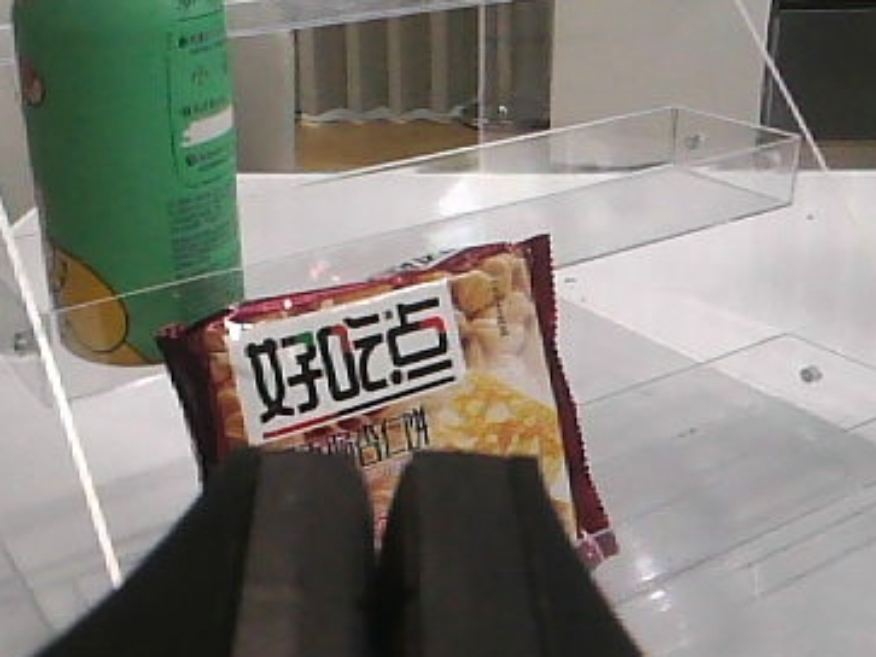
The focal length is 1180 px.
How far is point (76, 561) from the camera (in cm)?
46.0
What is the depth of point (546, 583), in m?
0.092
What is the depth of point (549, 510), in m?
0.104
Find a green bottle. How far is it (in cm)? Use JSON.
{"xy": [117, 13], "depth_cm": 34.6}
